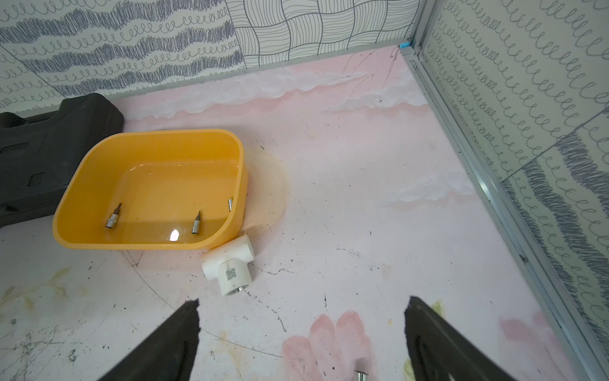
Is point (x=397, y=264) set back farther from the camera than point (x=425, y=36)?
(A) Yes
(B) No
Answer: B
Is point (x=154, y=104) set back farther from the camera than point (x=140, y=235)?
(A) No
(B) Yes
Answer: B
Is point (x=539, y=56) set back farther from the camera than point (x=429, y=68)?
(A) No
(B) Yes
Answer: A
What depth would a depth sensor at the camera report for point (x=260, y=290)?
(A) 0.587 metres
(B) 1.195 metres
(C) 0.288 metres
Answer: C
